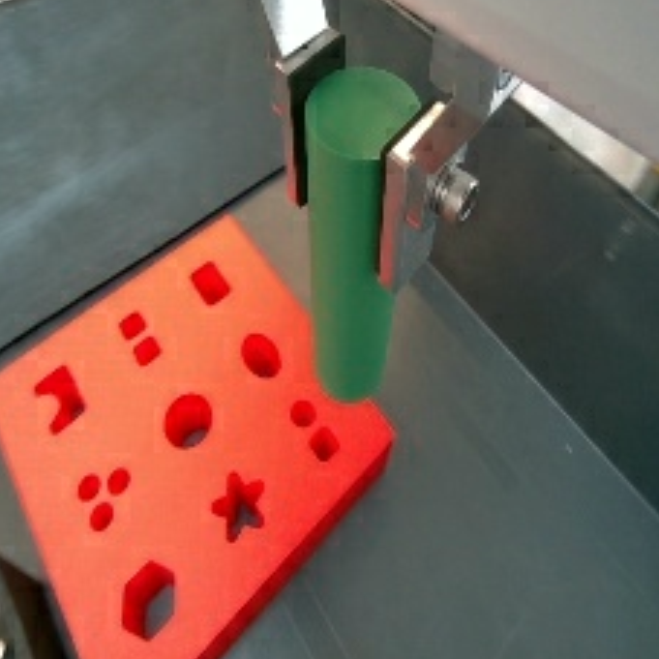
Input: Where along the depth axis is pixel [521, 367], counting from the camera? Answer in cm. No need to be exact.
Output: 43 centimetres.
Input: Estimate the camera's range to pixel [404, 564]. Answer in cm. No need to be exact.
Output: 35 centimetres.
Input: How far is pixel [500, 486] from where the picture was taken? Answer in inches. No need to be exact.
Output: 15 inches.
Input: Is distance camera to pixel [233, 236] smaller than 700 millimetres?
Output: Yes.
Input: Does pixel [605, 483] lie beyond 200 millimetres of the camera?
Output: Yes.
